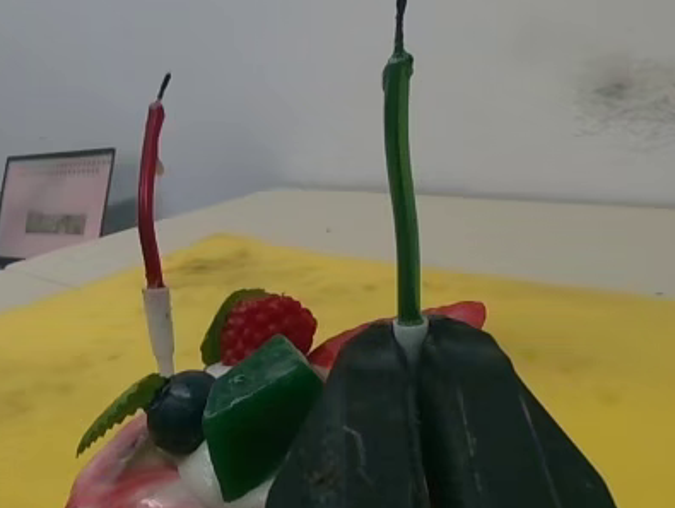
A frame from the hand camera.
**Is the spot at pixel x=298, y=488 at less than 10 cm from the camera?**
Yes

**Distance of the spot at pixel x=187, y=397 from camera < 20 cm?**
Yes

**Please report the distance between the lens and the spot at pixel x=486, y=476. Measure in centimeters. Just the number.**
6.3

**Distance of the spot at pixel x=404, y=259 from the lens? Measure in centimeters. Just the number.**
10.2

**Based on this photo, what's the distance between the spot at pixel x=183, y=448 and the spot at pixel x=187, y=397? Measure in centimeters. Just the number.**
0.9

**Depth reading at the spot at pixel x=113, y=505? Measure in centimeters. Just the number.**
11.8

**Estimate the distance from the camera to the spot at pixel x=183, y=448. Measure in centimeters. Just the number.**
11.4

